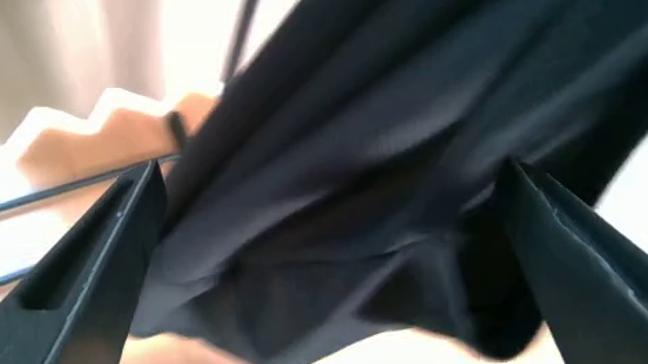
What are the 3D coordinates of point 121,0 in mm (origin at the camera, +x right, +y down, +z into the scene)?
(-407, -366, 885)

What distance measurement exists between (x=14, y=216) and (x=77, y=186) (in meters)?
0.151

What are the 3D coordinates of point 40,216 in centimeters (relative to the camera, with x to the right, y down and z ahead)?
(-66.8, 8.1, 101.4)

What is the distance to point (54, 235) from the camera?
100.0 cm

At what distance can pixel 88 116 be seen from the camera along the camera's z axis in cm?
109.0

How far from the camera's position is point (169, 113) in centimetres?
123.4

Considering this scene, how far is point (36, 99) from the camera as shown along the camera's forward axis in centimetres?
103.3

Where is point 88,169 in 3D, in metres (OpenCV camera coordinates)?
(-0.594, -0.032, 1.098)

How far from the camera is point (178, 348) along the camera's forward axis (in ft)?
3.291

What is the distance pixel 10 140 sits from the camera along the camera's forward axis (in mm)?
1022

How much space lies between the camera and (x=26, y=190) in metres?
1.026

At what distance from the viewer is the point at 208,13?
3.454 ft

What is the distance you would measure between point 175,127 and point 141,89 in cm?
12.9

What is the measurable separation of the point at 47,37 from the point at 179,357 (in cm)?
72.7

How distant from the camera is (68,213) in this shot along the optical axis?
1.034 m
